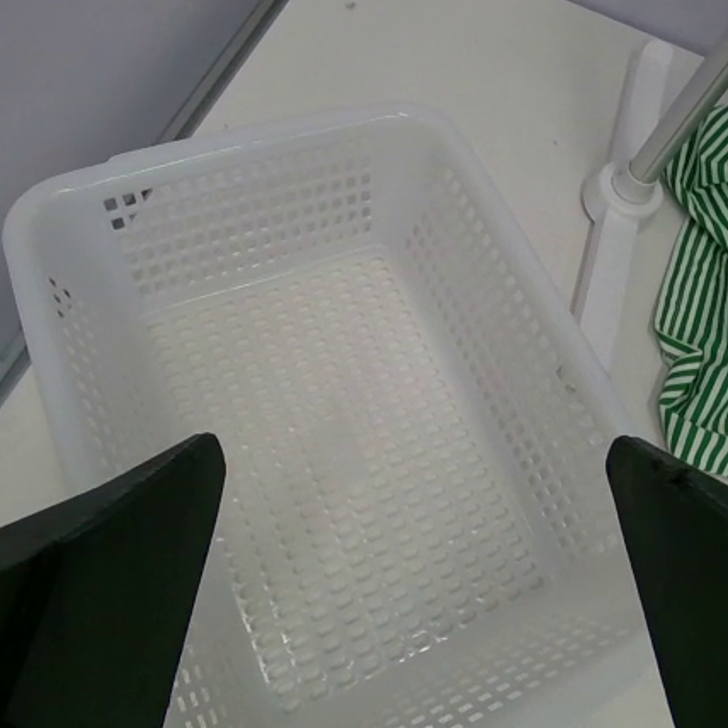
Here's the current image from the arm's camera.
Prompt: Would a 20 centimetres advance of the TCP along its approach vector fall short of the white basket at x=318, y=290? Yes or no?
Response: yes

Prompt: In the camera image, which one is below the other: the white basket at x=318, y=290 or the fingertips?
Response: the fingertips

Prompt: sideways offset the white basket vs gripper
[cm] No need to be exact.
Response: left by 8 centimetres

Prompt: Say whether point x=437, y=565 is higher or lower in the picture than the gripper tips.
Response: lower

